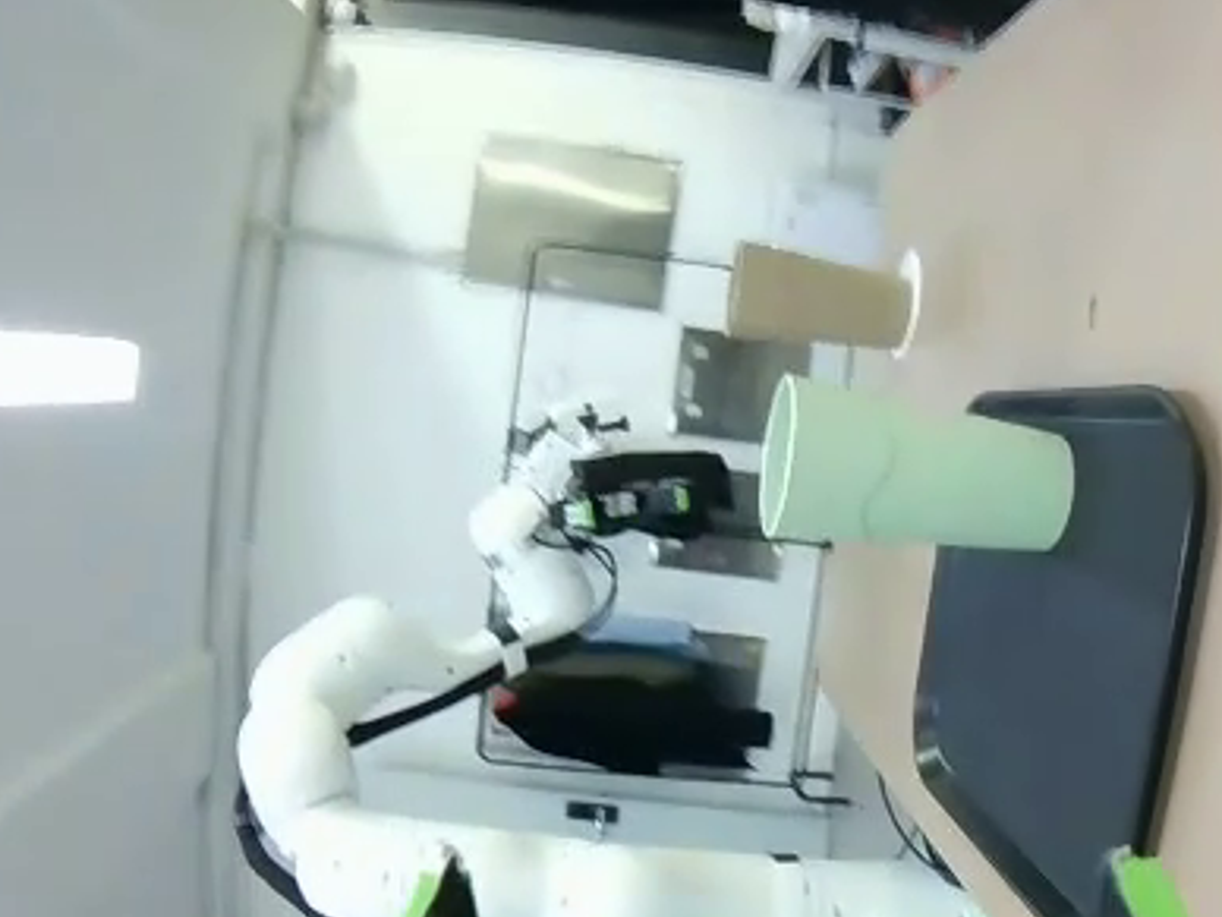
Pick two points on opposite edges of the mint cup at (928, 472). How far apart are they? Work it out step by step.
Physical span ≈ 17.2 cm
Opposite edges: (763, 454), (1073, 489)
Apparent span = √((1073 − 763)² + (489 − 454)²) = 312 px
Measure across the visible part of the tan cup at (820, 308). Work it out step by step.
Physical span ≈ 6.8 cm
Opposite edges: (817, 340), (825, 262)
Apparent span = √((825 − 817)² + (340 − 262)²) = 78 px
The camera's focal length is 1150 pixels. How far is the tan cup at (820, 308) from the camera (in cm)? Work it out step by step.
Distance = focal length × physical span ÷ apparent span = 1150 × 6.8 ÷ 78 = 100.3 cm
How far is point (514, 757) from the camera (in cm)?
434.9
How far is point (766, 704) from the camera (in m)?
4.389
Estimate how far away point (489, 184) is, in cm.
411.3
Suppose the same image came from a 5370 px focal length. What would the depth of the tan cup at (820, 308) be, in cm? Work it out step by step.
Distance = focal length × physical span ÷ apparent span = 5370 × 6.8 ÷ 78 = 468.2 cm
